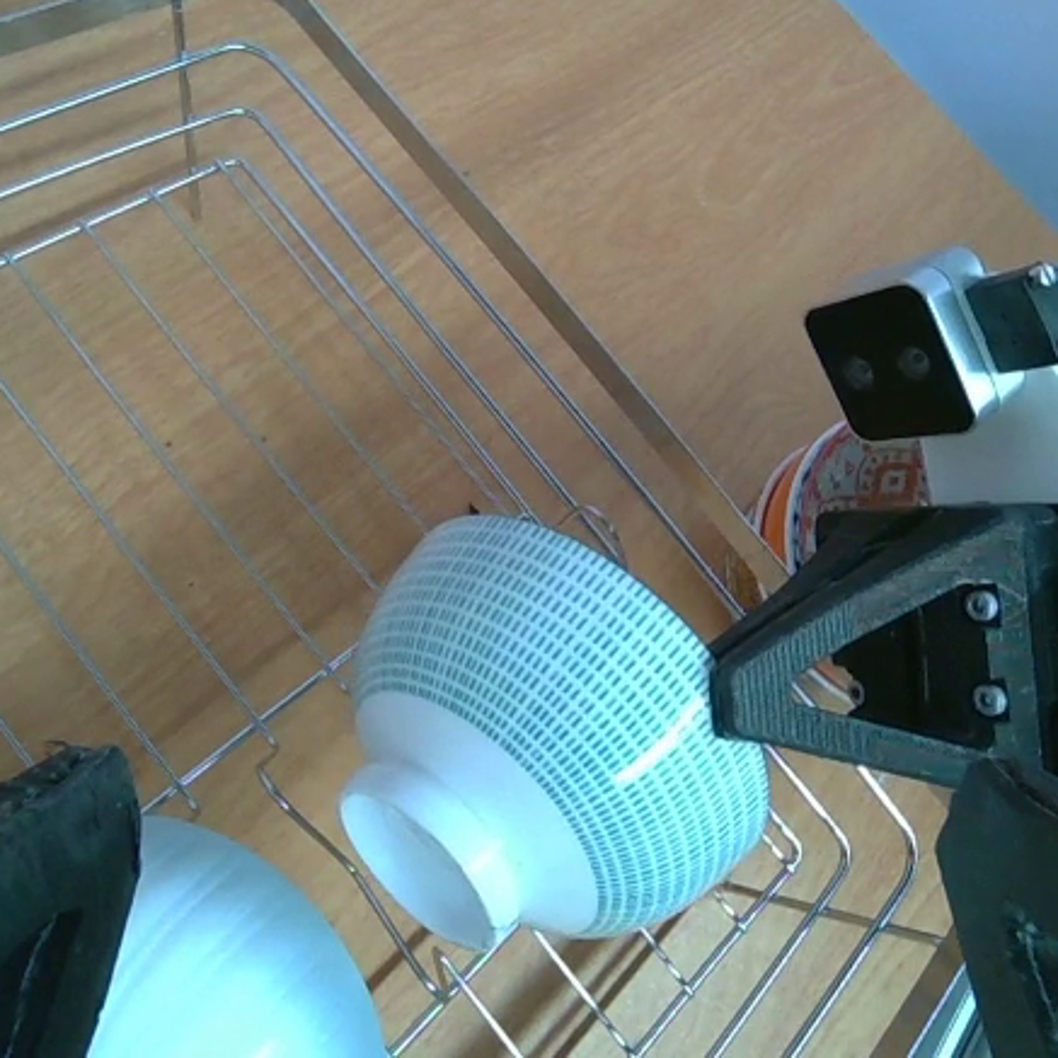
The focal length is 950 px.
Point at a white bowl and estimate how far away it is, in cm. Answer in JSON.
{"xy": [548, 785], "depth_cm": 19.2}
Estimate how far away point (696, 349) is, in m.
0.47
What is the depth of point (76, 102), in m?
0.33
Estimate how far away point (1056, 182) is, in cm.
65.2
